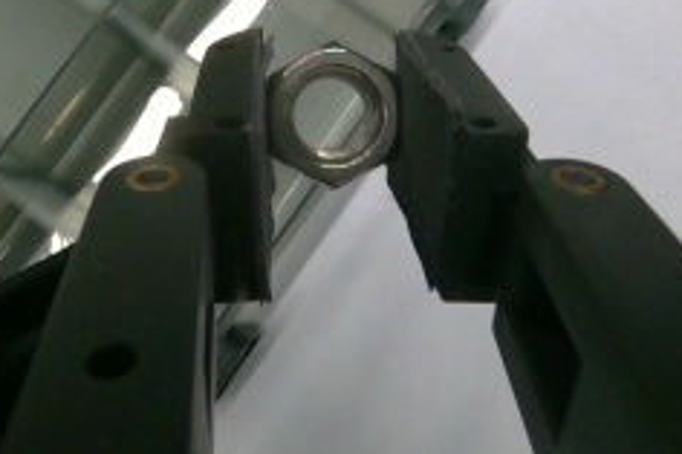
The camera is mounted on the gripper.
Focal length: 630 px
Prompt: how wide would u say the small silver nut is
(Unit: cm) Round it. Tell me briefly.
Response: 2 centimeters wide.

